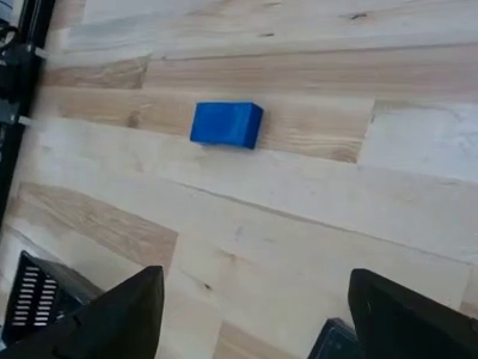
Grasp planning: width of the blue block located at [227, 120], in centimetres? 3cm
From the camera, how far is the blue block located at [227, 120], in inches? 12in
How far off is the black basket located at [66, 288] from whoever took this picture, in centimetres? 37cm
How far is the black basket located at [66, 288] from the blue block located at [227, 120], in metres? 0.22m
